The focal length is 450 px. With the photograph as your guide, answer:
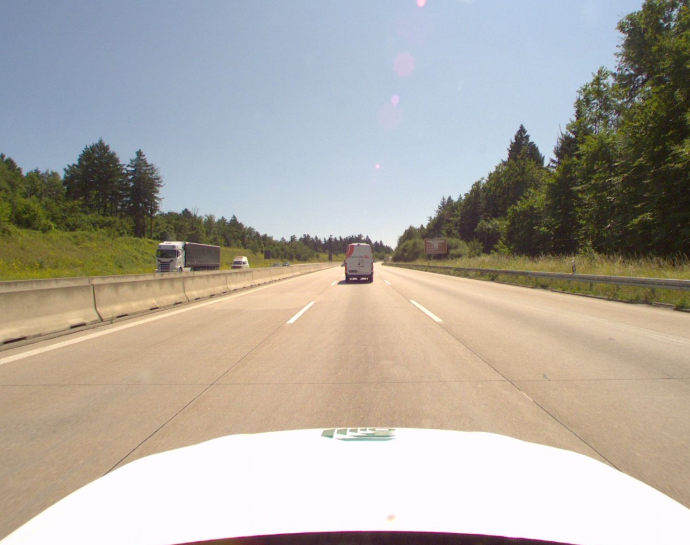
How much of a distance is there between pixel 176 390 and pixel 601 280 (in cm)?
1710

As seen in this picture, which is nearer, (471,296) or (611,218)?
(471,296)

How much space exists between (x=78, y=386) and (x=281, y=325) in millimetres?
5265

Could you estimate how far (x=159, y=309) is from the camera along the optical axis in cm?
1491

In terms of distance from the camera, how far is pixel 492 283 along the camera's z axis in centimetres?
2680

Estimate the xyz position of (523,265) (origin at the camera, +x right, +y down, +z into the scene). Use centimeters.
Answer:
(1148, -45, 2896)

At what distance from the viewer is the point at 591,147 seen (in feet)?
136

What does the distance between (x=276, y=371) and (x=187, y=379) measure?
1133 mm

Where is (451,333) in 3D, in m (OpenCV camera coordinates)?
(2.11, 1.20, 9.02)

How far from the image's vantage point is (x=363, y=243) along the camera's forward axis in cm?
2953

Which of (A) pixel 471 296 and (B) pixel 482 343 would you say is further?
(A) pixel 471 296

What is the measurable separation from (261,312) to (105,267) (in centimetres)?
5198

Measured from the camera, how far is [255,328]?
10.3m

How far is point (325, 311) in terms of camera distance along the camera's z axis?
1332cm

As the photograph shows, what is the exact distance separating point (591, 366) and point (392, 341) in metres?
3.31

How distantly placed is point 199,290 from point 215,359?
13584 millimetres

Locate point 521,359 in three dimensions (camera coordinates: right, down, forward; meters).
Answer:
(2.57, 1.25, 6.60)

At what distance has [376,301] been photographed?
16.6 metres

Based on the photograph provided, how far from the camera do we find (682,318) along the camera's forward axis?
10.6 meters

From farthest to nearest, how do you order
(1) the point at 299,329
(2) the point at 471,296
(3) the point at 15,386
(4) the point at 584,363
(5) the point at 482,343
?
(2) the point at 471,296 > (1) the point at 299,329 > (5) the point at 482,343 > (4) the point at 584,363 > (3) the point at 15,386

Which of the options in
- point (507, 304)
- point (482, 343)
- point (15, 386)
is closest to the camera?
point (15, 386)

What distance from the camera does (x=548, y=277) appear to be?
2341 centimetres

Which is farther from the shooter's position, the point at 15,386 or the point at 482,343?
the point at 482,343
